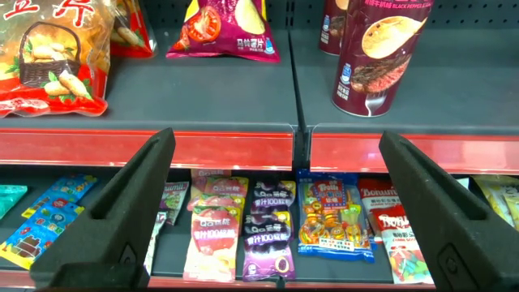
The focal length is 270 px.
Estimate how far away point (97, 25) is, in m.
0.28
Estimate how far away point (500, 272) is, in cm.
6.1
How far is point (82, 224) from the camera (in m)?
0.07
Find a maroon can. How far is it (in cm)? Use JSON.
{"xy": [384, 21], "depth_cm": 22.3}
